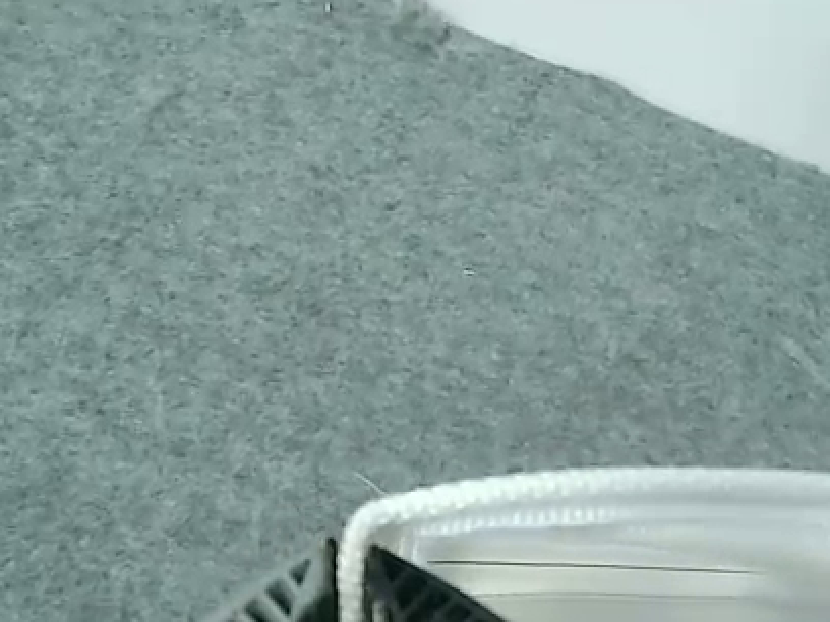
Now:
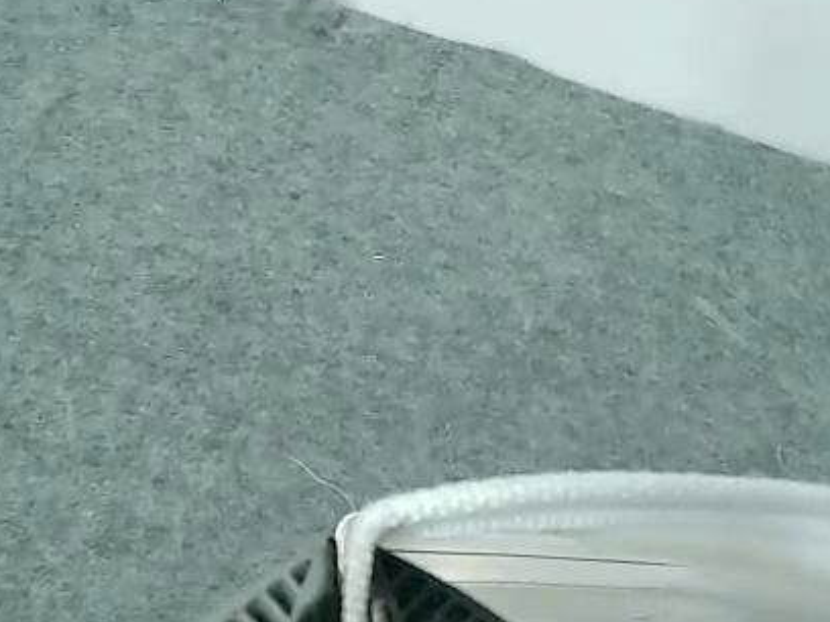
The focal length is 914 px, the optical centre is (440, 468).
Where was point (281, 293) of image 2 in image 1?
[370, 301]
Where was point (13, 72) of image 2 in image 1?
[125, 67]
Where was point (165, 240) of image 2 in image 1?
[261, 241]
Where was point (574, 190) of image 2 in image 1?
[666, 220]
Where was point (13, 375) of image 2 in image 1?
[107, 361]
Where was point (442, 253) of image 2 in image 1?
[531, 273]
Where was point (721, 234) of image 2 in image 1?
[811, 275]
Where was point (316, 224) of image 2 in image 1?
[408, 236]
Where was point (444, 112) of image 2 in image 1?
[541, 134]
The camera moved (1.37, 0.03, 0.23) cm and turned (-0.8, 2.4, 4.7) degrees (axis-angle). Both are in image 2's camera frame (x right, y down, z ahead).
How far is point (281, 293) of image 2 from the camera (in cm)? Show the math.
In image 1: (370, 301)
Lens distortion: small
With the camera's turn undone = (370, 301) rotated by (0.8, -2.4, -4.7) degrees = (317, 295)
Disparity in x = 317 − 281 = 36 px
Pixels from centre = 317 − 440 = -123 px
Depth = (focal length × move right − pixels from centre × move ahead) / disparity = (914 × 1.37 − (-123) × 0.23) / 36 = (1252.18 − (-28.29)) / 36 = 1280.47 / 36 = 35.6 cm
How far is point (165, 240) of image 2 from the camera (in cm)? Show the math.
In image 1: (261, 241)
Lens distortion: small
With the camera's turn undone = (261, 241) rotated by (0.8, -2.4, -4.7) degrees = (201, 242)
Disparity in x = 201 − 165 = 36 px
Pixels from centre = 201 − 440 = -239 px
Depth = (focal length × move right − pixels from centre × move ahead) / disparity = (914 × 1.37 − (-239) × 0.23) / 36 = (1252.18 − (-54.97)) / 36 = 1307.15 / 36 = 36.3 cm
